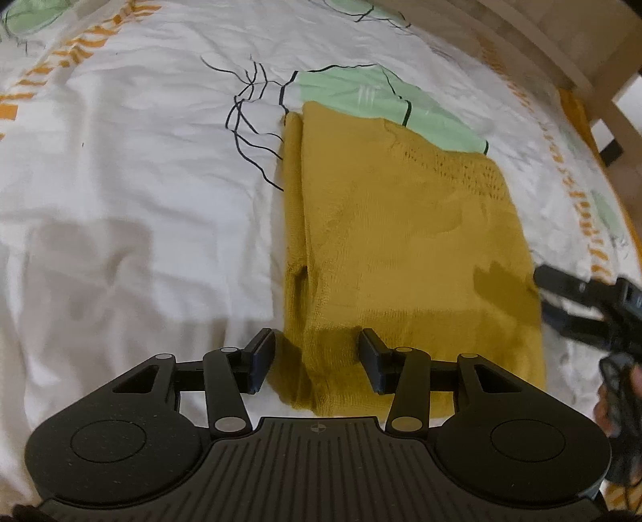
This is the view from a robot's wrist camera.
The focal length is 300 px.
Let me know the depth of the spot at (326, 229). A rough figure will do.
The spot at (326, 229) sits about 0.17 m away.

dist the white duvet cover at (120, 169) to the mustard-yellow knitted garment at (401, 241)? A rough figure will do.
Just about 0.19 m.

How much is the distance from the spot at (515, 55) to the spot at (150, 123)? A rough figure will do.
approx 1.20 m

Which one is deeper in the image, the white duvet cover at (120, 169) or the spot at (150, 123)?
The spot at (150, 123).

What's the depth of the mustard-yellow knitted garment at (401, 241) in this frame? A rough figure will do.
0.18 m.

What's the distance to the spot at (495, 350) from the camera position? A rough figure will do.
It's 0.17 m away.

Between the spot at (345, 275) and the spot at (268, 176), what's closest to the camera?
The spot at (345, 275) is closer to the camera.

